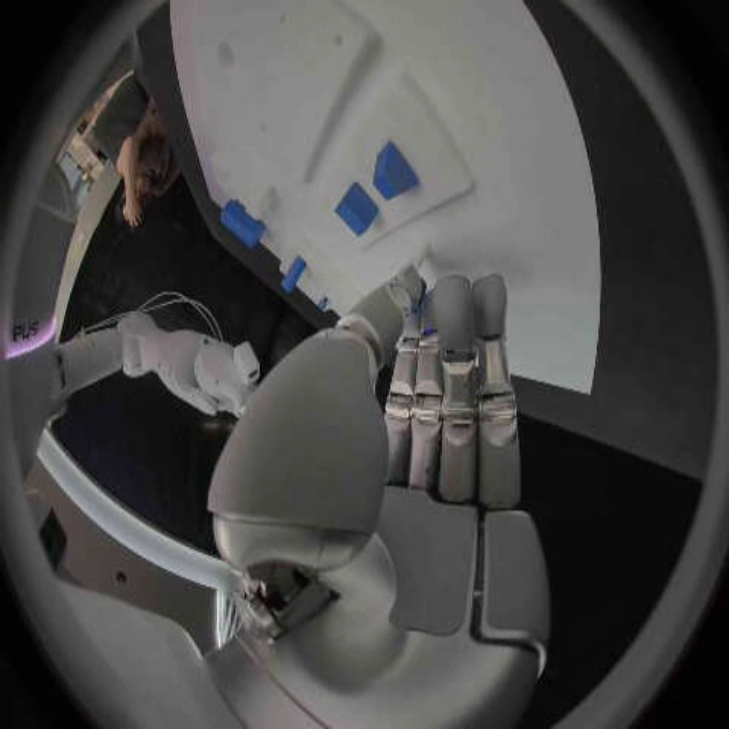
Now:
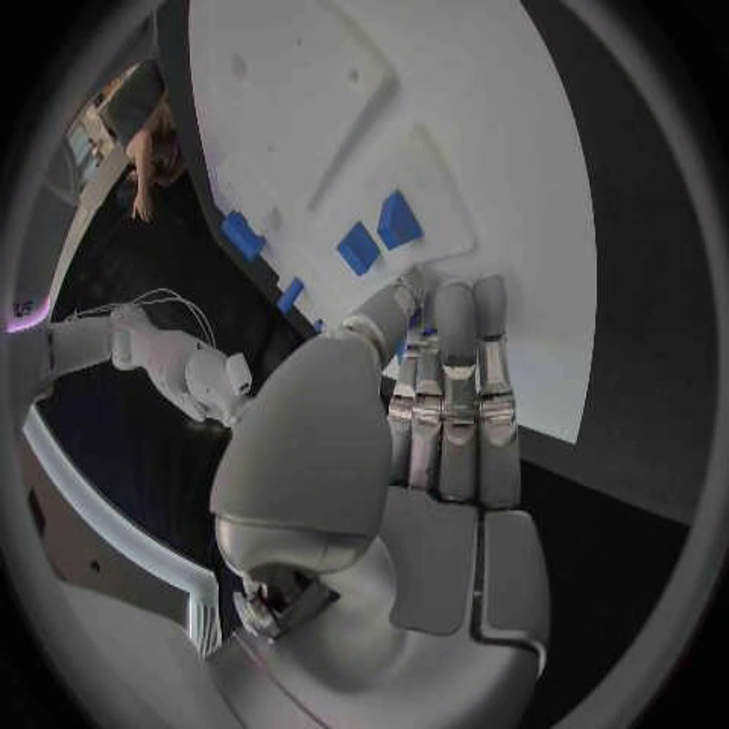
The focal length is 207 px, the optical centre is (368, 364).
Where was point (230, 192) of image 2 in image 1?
[225, 181]
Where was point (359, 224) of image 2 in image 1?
[354, 184]
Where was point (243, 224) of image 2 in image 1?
[241, 211]
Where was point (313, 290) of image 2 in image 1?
[314, 266]
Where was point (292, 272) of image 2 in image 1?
[292, 251]
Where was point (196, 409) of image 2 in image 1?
[208, 403]
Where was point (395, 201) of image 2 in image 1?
[388, 152]
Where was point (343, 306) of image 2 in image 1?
[345, 275]
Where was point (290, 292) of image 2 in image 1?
[292, 273]
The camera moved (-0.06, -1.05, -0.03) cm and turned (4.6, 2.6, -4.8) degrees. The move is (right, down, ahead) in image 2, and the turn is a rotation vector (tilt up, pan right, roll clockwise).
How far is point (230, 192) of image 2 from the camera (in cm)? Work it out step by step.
Same point in image 1: (225, 181)
Lens distortion: too large to triangulate
Depth ≈ 16.5 cm
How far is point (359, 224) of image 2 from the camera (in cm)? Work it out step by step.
Same point in image 1: (354, 184)
Lens distortion: too large to triangulate
Depth ≈ 10.8 cm
